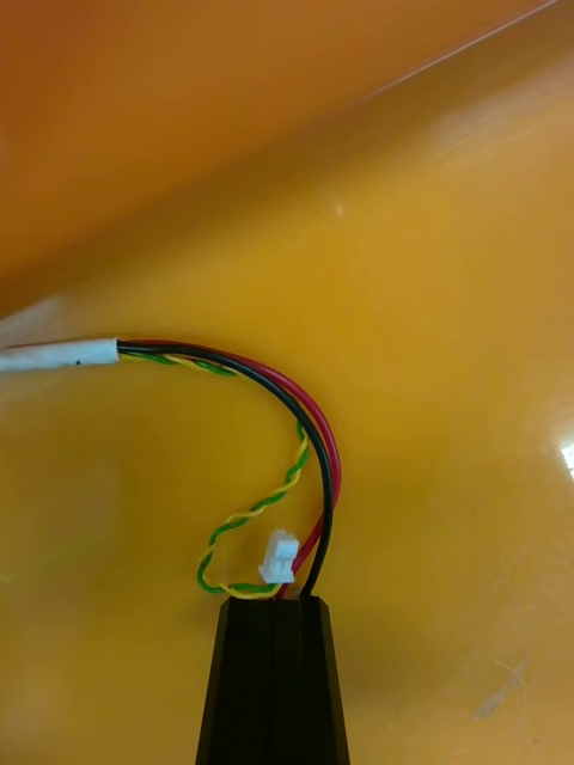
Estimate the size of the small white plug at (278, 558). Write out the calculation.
Actual size ≈ 1.0 cm
Edge pixels: (275, 583), (283, 531)
Apparent size = √((283 − 275)² + (583 − 531)²) = 53 px
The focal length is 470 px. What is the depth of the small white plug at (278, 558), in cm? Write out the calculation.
Distance = focal length × actual size / apparent size = 470 × 1.0 / 53 = 8.9 cm
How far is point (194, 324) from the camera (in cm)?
8.8
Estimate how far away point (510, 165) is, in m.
0.079
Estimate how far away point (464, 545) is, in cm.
10.3
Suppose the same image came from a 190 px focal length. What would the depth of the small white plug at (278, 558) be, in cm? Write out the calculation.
Distance = focal length × actual size / apparent size = 190 × 1.0 / 53 = 3.6 cm
